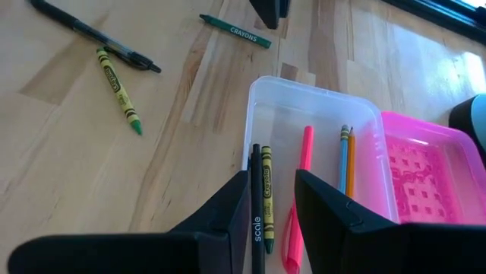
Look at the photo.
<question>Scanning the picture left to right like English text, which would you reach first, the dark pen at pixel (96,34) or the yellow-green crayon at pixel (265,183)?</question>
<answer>The dark pen.</answer>
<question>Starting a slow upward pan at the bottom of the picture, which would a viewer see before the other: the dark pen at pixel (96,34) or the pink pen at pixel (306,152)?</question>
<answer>The pink pen.</answer>
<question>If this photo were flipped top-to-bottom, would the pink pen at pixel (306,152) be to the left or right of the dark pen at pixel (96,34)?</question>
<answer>Right.</answer>
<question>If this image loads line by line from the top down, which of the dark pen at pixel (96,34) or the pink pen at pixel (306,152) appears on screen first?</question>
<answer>The dark pen.</answer>
